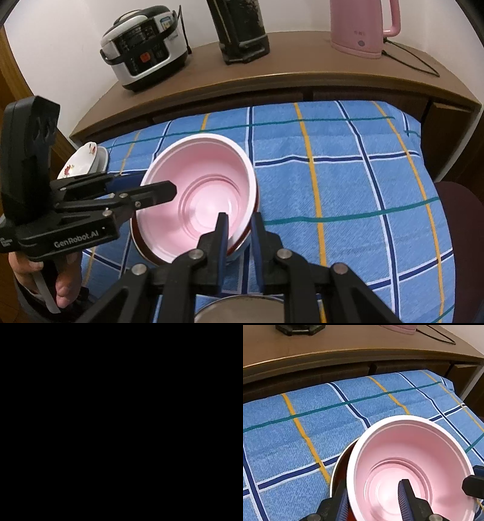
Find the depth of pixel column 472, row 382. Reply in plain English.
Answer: The estimated depth of pixel column 472, row 382 from the camera is 80.2 cm.
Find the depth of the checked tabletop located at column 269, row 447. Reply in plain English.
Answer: The estimated depth of the checked tabletop located at column 269, row 447 from the camera is 18.2 cm.
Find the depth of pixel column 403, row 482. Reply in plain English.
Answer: The estimated depth of pixel column 403, row 482 from the camera is 11.0 cm.
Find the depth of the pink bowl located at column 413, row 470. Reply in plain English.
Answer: The estimated depth of the pink bowl located at column 413, row 470 from the camera is 16.9 cm.
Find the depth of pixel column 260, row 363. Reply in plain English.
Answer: The estimated depth of pixel column 260, row 363 from the camera is 21.7 cm.
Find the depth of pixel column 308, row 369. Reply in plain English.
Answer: The estimated depth of pixel column 308, row 369 from the camera is 28.0 cm.
